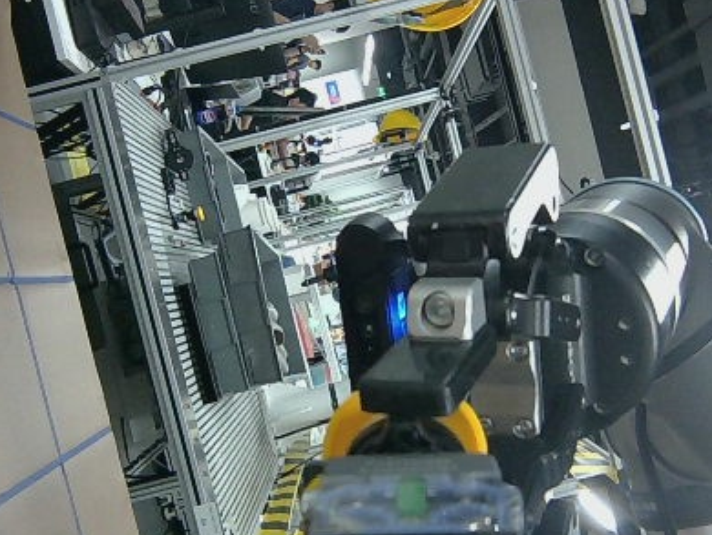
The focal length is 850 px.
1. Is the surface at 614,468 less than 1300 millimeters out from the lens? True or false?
True
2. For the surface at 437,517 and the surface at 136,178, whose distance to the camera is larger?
The surface at 136,178
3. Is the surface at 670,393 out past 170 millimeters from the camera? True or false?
True
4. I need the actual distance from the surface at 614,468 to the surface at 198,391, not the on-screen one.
1511 millimeters
